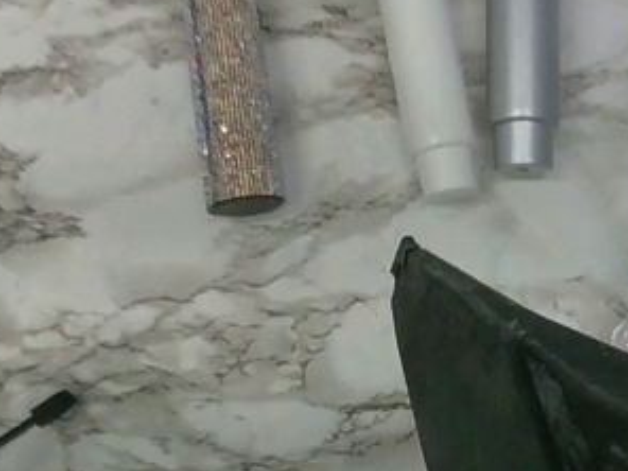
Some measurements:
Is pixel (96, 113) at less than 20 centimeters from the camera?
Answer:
no
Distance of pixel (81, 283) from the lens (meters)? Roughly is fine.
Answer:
0.43 meters
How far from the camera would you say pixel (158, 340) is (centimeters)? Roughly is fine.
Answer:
42 centimeters
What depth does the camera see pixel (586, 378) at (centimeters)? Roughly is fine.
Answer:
9 centimeters
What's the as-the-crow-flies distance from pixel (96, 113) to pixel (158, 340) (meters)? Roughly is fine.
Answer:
0.13 meters
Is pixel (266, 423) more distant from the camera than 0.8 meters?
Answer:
no
